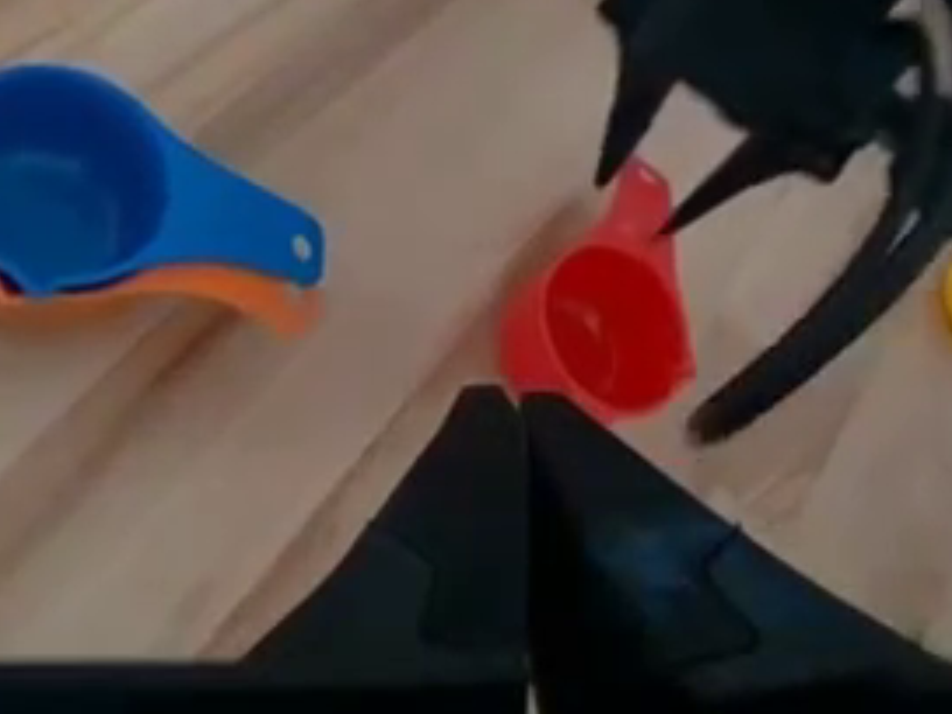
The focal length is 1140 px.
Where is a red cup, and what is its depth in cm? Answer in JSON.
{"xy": [600, 316], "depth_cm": 50.5}
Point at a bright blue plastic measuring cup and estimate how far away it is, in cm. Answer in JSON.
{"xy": [78, 194], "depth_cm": 39.8}
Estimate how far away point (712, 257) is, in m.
0.583
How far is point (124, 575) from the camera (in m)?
0.395
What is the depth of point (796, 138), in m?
0.360
